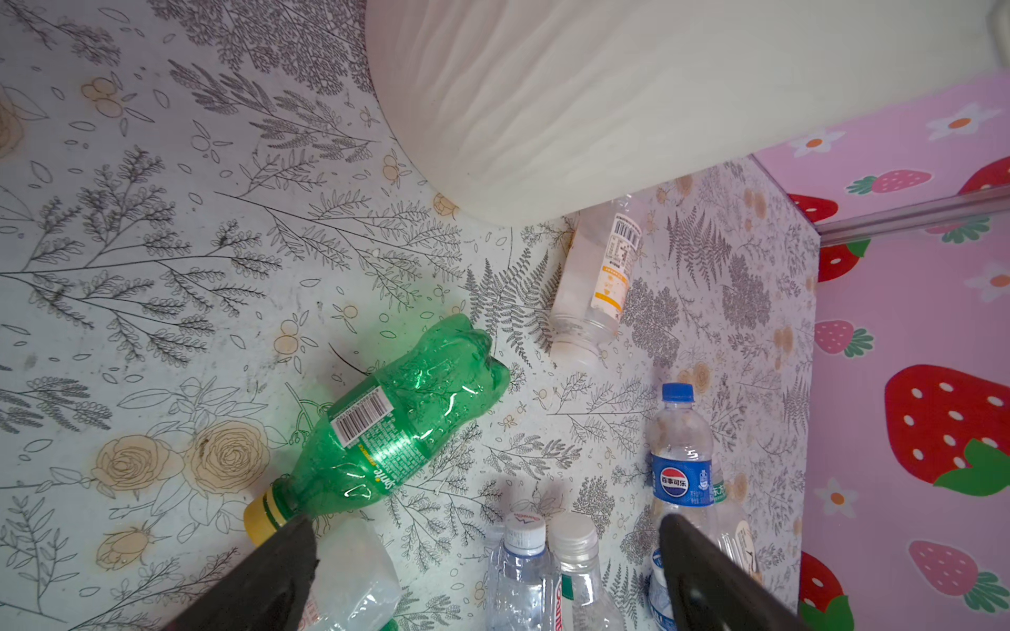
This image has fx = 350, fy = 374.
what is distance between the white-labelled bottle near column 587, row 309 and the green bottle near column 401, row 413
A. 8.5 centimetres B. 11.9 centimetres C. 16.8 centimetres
C.
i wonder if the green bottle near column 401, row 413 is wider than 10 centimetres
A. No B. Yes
A.
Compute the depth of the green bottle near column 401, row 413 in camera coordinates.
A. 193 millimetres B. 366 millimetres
A.
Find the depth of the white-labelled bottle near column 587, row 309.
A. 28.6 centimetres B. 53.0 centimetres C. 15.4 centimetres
A.
